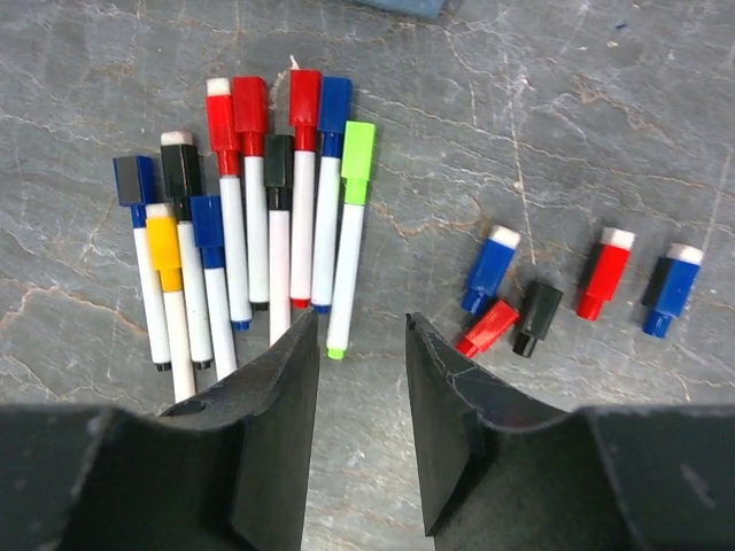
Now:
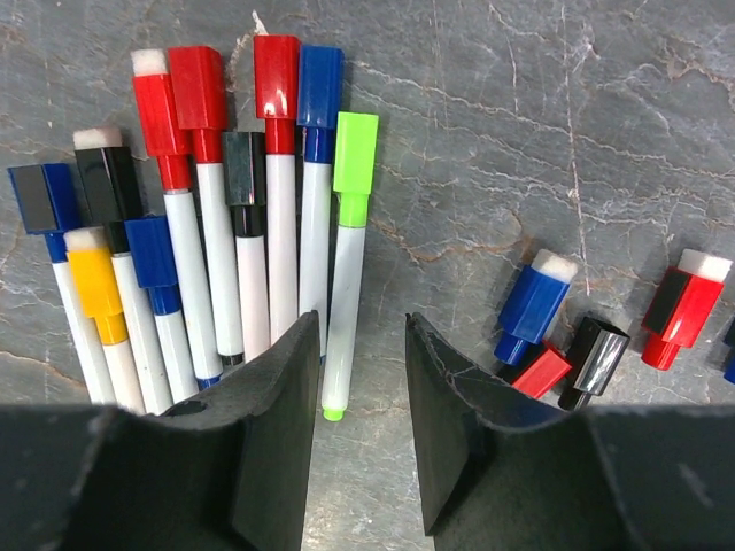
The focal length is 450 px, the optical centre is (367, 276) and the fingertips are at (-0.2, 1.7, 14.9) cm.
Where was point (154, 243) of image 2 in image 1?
[209, 214]
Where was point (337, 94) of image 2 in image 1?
[346, 110]
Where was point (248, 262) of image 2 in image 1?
[277, 229]
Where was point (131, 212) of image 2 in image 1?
[195, 192]
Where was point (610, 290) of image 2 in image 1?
[550, 260]
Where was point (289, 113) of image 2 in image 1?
[313, 121]
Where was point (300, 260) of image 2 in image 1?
[315, 228]
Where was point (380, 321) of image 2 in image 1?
[374, 281]
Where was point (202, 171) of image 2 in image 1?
[248, 162]
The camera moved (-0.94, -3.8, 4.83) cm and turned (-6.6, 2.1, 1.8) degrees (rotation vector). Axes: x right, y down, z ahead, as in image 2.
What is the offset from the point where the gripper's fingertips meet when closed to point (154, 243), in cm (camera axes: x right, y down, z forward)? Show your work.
Same point in image 1: (209, 214)
Lens distortion: small
With the camera's turn undone = (209, 214) rotated by (6.6, -2.1, -1.8) degrees = (184, 164)
Shift in y = 164 - 243 = -79 px
Pixels from centre = 164 - 276 = -112 px
Depth = (focal length × move down - pixels from centre × move ahead) / shift = (450 × (-3.8) - (-112) × 4.83) / (-79) = (-1710 - (-540.96)) / (-79) = -1169.04 / (-79) = 14.8 cm
Right of the camera = (x - centre x) × depth / focal length = (154 - 367) × 14.8 / 450 = -7.0 cm
Down from the camera = (y - centre y) × depth / focal length = (243 - 276) × 14.8 / 450 = -1.1 cm
From the fingertips = (right, down, depth) - fingertips = (-7.0, -1.1, 14.8) - (-0.2, 1.7, 14.9) = (-6.8, -2.8, -0.1) cm
Is that point where the fingertips would close? no
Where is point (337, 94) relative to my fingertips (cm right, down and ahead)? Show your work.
Same point in image 1: (346, 110)
Lens distortion: small
With the camera's turn undone = (346, 110) rotated by (6.6, -2.1, -1.8) degrees = (322, 49)
Shift in y = 49 - 94 = -45 px
Pixels from centre = 49 - 276 = -227 px
Depth = (focal length × move down - pixels from centre × move ahead) / shift = (450 × (-3.8) - (-227) × 4.83) / (-45) = (-1710 - (-1096.41)) / (-45) = -613.59 / (-45) = 13.6 cm
Right of the camera = (x - centre x) × depth / focal length = (337 - 367) × 13.6 / 450 = -0.9 cm
Down from the camera = (y - centre y) × depth / focal length = (94 - 276) × 13.6 / 450 = -5.5 cm
From the fingertips = (right, down, depth) - fingertips = (-0.9, -5.5, 13.6) - (-0.2, 1.7, 14.9) = (-0.7, -7.2, -1.3) cm
Is that point where the fingertips would close? no
